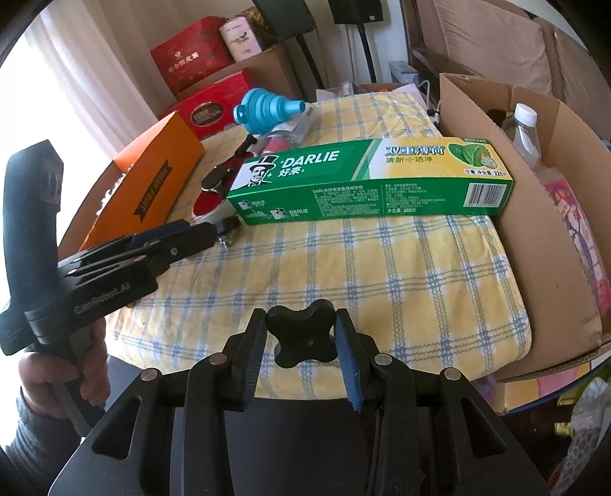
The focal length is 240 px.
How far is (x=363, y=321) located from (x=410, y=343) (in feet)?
0.111

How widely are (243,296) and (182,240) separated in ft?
0.225

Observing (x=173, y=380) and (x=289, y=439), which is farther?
(x=289, y=439)

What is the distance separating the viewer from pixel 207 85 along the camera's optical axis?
57.0 cm

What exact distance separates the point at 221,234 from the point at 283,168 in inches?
3.13

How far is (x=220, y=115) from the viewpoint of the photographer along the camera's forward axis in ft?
1.991

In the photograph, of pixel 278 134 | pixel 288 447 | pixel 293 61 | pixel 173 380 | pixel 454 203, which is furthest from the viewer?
pixel 293 61

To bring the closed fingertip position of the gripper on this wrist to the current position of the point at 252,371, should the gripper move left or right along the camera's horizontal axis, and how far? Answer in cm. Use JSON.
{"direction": "left", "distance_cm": 1.9}

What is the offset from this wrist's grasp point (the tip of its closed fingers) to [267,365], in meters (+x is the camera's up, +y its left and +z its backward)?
(-0.039, 0.022, -0.013)

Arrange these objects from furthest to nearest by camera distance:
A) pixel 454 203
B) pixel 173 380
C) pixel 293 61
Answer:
1. pixel 293 61
2. pixel 454 203
3. pixel 173 380

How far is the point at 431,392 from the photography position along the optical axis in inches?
2.34

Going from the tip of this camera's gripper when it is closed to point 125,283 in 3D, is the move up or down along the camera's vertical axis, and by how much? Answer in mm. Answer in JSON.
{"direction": "up", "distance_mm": 22}

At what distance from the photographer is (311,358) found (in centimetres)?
12.2

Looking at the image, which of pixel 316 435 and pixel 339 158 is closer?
pixel 316 435

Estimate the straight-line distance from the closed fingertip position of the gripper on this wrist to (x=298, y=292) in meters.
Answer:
0.040

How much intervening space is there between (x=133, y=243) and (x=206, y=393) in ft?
0.504

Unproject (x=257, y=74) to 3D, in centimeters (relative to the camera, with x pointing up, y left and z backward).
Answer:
(56.1, 13.4, -57.4)

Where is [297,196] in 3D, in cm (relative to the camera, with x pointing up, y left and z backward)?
(4.3, 0.2, -17.8)

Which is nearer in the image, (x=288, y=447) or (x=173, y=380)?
(x=173, y=380)

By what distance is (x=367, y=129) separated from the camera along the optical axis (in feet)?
0.836

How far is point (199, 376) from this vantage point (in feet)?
0.215

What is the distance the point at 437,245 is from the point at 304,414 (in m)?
0.152

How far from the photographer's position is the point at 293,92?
0.662 m

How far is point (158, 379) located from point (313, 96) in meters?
1.066

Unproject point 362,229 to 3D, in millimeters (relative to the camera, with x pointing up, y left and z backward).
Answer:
(18, -50, -182)

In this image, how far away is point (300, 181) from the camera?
0.560 ft

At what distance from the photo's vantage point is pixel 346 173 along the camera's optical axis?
0.526ft
